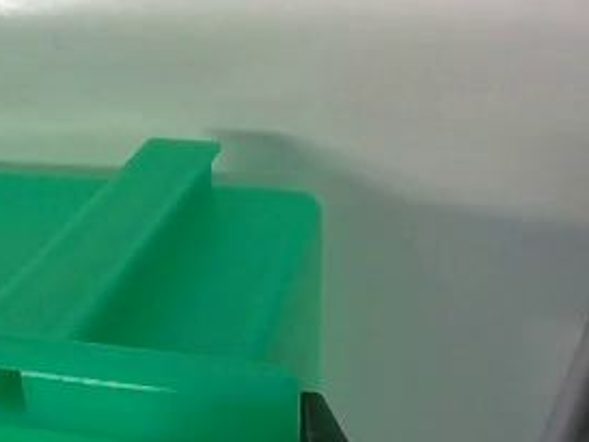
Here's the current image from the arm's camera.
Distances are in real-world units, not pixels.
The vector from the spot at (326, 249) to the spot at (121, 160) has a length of 5cm.
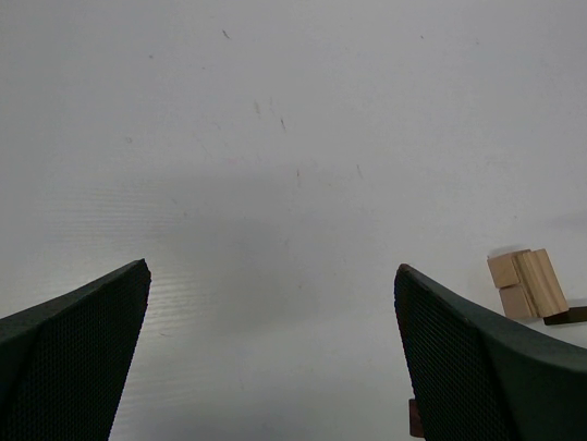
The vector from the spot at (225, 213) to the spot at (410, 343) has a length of 27cm.
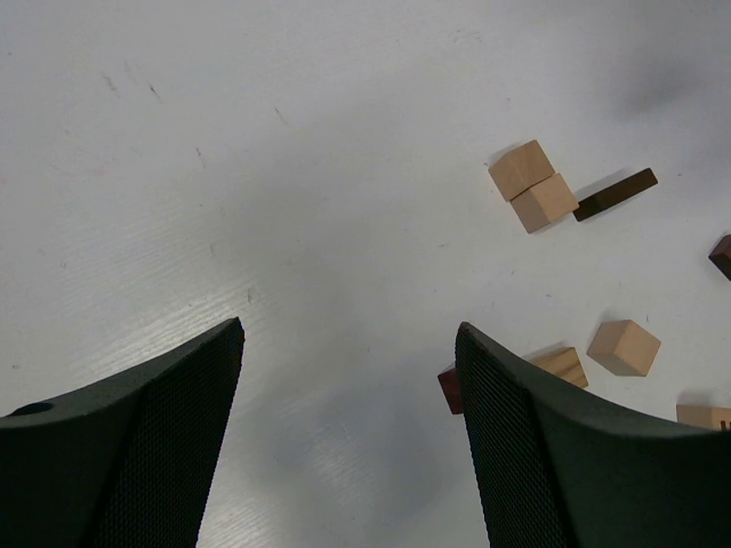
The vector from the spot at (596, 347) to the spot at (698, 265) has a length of 13cm.
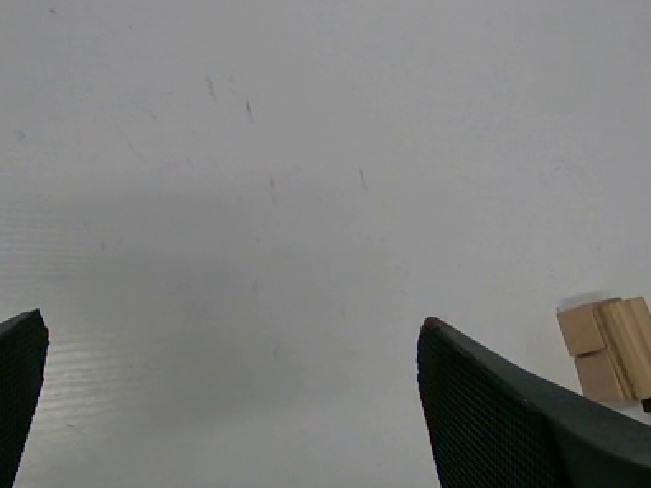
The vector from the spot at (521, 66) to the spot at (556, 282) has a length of 18cm.
